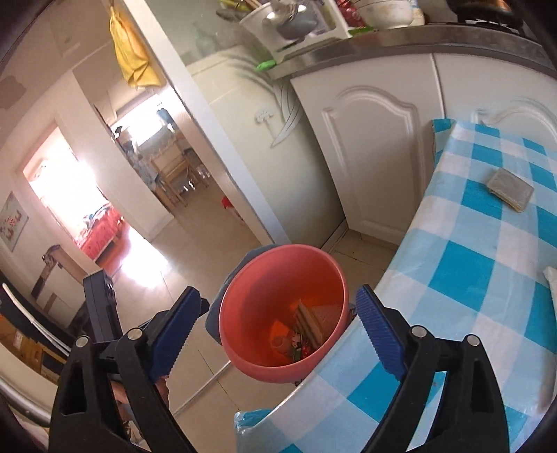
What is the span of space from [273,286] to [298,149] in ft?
1.646

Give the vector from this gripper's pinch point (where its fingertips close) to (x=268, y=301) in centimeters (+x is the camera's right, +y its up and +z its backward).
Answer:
(-2.6, -11.5, -30.9)

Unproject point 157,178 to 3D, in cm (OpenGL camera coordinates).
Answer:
(-145.7, 61.3, -219.3)

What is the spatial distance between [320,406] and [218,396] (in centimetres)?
85.8

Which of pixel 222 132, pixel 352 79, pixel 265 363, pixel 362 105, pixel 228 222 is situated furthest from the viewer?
pixel 228 222

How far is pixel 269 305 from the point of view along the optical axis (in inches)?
17.50

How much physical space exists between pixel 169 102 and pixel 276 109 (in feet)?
1.124

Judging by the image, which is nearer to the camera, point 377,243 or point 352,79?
point 352,79

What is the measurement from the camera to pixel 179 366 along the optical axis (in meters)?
0.853

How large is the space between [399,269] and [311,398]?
0.445 feet

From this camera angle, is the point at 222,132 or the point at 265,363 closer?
the point at 265,363

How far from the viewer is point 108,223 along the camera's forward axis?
309.0cm

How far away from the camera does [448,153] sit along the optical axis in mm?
236

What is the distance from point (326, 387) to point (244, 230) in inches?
54.26

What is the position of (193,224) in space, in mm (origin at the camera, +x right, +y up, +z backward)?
(-838, 62, -1951)

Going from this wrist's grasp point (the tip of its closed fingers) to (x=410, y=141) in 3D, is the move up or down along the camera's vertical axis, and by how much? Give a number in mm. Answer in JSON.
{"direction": "up", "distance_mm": 249}

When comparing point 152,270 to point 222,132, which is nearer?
point 222,132

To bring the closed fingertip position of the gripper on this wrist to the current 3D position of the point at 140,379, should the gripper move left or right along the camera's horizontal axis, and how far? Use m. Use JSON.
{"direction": "left", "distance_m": 0.045}

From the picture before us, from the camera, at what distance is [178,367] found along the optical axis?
854 millimetres

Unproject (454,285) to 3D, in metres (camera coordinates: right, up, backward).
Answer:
(0.150, -0.047, -0.134)

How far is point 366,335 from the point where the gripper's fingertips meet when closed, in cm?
8.5

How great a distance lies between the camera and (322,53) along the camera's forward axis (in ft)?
1.186

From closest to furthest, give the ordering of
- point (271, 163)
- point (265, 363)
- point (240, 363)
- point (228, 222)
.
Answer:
point (240, 363)
point (265, 363)
point (271, 163)
point (228, 222)

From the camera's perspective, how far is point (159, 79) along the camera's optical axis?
1.410 feet

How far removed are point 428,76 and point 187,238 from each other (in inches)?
76.31

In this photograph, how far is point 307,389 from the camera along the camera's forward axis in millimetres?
135

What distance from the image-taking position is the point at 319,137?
627 mm
